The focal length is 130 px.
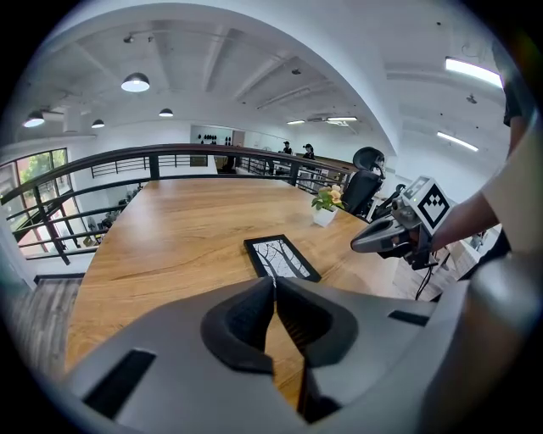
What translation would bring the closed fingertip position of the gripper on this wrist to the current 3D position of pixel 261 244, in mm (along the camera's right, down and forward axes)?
(-32, 15, 190)

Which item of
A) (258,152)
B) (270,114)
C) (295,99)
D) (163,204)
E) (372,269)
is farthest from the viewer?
(270,114)

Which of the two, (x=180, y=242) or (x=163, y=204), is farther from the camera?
(x=163, y=204)

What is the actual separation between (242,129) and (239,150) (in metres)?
5.592

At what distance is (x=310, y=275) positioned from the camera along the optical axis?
0.238 metres

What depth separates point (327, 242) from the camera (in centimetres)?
37.2

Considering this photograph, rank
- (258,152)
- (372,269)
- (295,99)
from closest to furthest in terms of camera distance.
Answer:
(372,269) → (258,152) → (295,99)

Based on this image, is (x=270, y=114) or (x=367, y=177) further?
(x=270, y=114)

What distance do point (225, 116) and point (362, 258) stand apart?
21.332 ft

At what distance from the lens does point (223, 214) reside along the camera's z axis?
1.337 ft

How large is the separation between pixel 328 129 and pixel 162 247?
6381mm

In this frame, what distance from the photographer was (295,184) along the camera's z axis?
1397 mm

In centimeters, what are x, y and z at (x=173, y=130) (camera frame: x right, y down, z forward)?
(-391.3, -341.7, 377.3)

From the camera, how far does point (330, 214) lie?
43.3cm

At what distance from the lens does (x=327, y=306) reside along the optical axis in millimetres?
60

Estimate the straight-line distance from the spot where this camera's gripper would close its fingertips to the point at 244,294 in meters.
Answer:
0.043

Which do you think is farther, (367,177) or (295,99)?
(295,99)

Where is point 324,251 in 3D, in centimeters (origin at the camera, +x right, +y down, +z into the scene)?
(14.4, 9.8, 33.0)

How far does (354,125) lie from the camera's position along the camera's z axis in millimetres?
3864

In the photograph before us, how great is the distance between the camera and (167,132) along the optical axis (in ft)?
12.105

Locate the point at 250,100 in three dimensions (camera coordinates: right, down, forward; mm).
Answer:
(-868, -4729, 4150)

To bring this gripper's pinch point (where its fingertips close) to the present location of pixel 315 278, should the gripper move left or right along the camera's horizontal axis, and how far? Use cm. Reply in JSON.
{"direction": "right", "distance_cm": 7.7}

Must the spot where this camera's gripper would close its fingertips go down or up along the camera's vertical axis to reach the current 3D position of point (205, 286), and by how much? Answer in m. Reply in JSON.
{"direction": "down", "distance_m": 0.066}

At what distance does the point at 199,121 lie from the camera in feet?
13.957

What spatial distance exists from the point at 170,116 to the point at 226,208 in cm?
609.6

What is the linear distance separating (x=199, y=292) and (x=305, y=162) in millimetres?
1439

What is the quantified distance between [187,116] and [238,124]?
7.364 ft
